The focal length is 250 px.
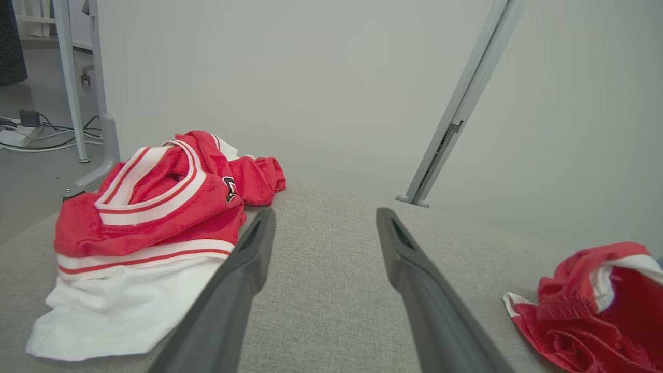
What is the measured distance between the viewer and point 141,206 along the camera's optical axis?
21.0cm

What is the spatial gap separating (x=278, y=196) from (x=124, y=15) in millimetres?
699

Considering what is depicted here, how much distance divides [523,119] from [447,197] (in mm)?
297

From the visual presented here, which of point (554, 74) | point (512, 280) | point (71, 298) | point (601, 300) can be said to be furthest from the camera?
point (554, 74)

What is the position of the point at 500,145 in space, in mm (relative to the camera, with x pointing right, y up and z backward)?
(488, 153, -719)

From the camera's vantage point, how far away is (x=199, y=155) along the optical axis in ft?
0.99

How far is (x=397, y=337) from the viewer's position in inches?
8.24

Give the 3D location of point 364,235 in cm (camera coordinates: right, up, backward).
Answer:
(4.2, -4.7, -32.1)

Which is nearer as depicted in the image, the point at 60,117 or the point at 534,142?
the point at 534,142

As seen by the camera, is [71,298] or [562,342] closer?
[71,298]

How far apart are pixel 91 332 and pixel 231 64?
68.4cm

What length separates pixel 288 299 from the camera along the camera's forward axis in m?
0.21

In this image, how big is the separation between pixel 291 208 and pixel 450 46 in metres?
0.60

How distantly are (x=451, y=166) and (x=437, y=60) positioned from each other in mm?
296

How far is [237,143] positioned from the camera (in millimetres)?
759

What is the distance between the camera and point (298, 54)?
0.64 m

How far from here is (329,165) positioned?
0.78 meters

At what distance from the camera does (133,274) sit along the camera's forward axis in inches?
6.94

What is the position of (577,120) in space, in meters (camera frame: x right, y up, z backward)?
(0.688, 0.220, -0.675)

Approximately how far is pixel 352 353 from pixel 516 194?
833mm

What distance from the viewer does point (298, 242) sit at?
0.28m

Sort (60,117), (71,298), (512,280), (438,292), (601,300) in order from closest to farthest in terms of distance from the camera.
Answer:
(438,292) < (71,298) < (601,300) < (512,280) < (60,117)

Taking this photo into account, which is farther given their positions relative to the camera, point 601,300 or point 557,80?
point 557,80
